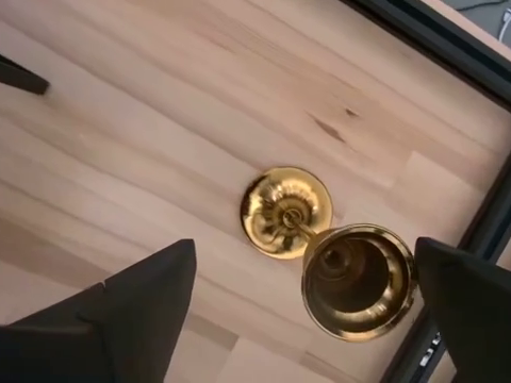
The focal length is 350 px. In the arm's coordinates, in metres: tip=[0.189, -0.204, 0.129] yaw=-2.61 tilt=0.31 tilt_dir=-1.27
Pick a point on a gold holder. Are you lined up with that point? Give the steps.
Gold holder: pixel (359, 278)
Where the gripper would land: (308, 252)
Error right in the picture ≈ 0.015 m
Error up in the picture ≈ -0.008 m
Picture right, in the arm's axes = (cos(yaw), sin(yaw)) = (cos(-2.61), sin(-2.61)) = (-0.862, -0.507)
Picture up, in the arm's axes = (-sin(yaw), cos(yaw)) = (0.507, -0.862)
Move = error right × picture right + error up × picture up = 0.015 × (-0.862, -0.507) + (-0.008) × (0.507, -0.862) = (-0.017, -0.001) m
Goal = tip + move = (0.189, -0.204) + (-0.017, -0.001) = (0.172, -0.205) m
Length of the move = √((-0.017)² + (-0.001)²) = 0.017 m
Lined up (within 0.02 m)? 0.017 < 0.02, so yes
